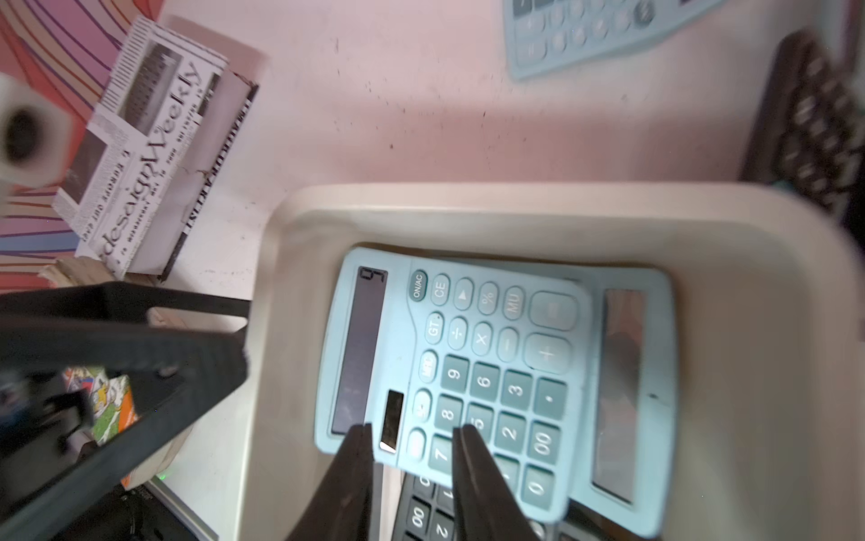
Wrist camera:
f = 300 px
The light blue calculator at column 533, row 352: left or right of the hand? right
If the gripper were to line up with the newspaper at column 148, row 111, would it shift left or right? left
To point my fingers straight at the newspaper at column 148, row 111, up or down in my image? up
